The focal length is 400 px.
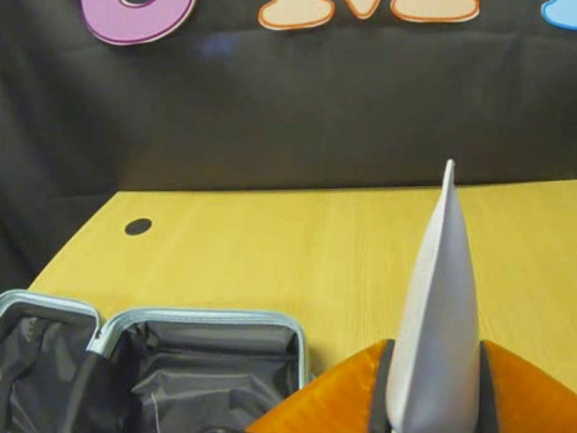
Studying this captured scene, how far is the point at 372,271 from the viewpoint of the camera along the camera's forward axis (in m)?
0.52

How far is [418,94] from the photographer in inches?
23.58

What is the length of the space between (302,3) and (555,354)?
634mm

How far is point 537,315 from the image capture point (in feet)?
1.23

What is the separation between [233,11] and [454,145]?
46.4cm

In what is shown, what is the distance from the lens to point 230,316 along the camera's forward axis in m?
0.38

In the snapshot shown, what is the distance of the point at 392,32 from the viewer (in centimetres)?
54.0

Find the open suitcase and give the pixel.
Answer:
(128, 388)

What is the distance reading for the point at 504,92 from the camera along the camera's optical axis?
56.6cm

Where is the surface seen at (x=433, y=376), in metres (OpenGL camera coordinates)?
(0.033, -0.047, -0.089)

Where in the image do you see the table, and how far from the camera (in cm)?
(343,248), 57.6 cm

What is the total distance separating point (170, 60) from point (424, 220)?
528mm

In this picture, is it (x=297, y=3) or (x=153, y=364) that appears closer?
(x=153, y=364)

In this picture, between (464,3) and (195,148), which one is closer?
(464,3)

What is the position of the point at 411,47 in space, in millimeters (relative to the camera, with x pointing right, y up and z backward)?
(177, 302, -550)

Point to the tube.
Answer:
(436,323)

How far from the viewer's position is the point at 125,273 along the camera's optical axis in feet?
1.95

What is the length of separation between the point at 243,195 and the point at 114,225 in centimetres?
27.1

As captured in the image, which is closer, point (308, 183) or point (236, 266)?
point (236, 266)

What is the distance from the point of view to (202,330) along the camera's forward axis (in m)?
0.39
